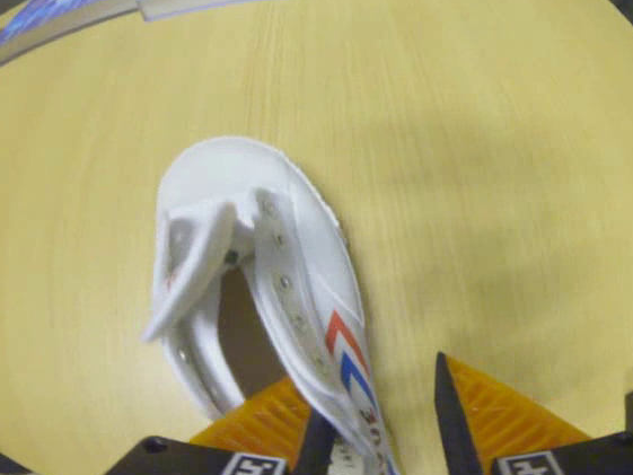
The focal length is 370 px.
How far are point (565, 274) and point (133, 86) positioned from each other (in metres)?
0.372

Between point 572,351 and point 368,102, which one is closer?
point 572,351

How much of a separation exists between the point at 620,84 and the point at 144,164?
1.447 feet

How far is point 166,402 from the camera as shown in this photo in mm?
184

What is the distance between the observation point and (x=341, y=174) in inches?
9.04

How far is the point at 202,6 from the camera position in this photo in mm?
296

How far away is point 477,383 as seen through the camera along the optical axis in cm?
11.2

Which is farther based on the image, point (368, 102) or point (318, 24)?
point (318, 24)

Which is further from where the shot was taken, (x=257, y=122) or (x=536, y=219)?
(x=257, y=122)

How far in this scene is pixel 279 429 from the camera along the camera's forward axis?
3.77 inches

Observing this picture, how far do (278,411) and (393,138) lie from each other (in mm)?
203

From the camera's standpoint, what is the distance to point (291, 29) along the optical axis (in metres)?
0.281

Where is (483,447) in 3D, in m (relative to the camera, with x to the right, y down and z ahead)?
(0.039, 0.063, 0.074)

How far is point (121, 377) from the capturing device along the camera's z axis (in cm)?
18.9

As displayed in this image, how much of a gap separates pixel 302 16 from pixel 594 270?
347 millimetres

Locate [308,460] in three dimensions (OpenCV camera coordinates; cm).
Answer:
(-0.6, 6.5, 7.9)

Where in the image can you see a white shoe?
[265,279]

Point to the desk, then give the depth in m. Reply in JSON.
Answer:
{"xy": [478, 177], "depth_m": 0.226}

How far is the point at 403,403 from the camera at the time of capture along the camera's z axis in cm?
18.2
